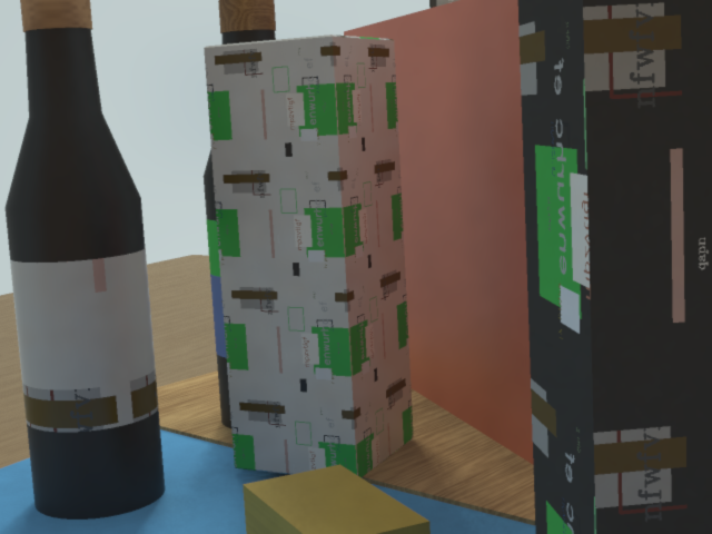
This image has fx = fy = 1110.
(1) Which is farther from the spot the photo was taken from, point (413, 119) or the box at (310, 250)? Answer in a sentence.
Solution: Between the box at (310, 250) and point (413, 119), the one that lies farther from the camera is point (413, 119).
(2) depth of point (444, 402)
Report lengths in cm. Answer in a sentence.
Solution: The depth of point (444, 402) is 62.3cm.
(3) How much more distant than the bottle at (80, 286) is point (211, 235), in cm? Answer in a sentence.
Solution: With the bottle at (80, 286) set to zero depth, point (211, 235) sits at 12.4cm.
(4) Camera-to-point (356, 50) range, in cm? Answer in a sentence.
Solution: Point (356, 50) appears at a camera distance of 50.4cm.
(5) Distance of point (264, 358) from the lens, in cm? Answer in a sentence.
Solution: The z-distance from the camera to point (264, 358) is 52.2cm.
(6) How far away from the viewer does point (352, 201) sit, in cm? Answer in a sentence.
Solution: The distance from the camera to point (352, 201) is 50.2cm.
